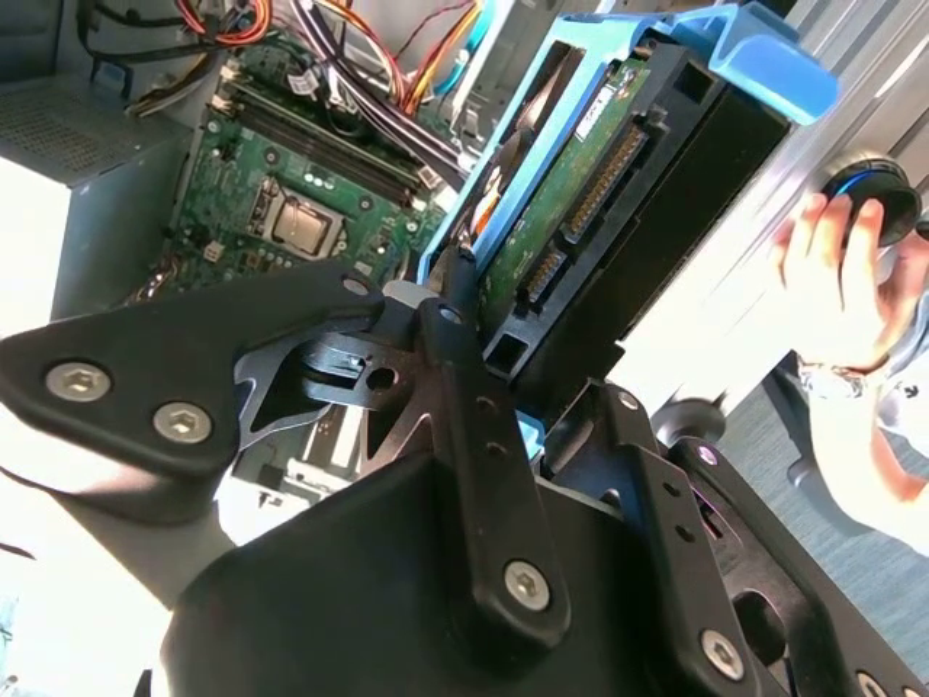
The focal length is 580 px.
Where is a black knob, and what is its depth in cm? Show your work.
Position in the image: (878, 177)
Edge pixels: (853, 164), (901, 240)
Apparent size = sqrt((901 - 853)**2 + (240 - 164)**2) = 90 px
True size ~ 6.4 cm
Distance = focal length * true size / apparent size = 580 * 6.4 / 90 = 41.2 cm
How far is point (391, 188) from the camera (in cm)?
42.2
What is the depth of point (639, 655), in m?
0.071
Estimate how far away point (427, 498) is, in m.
0.078
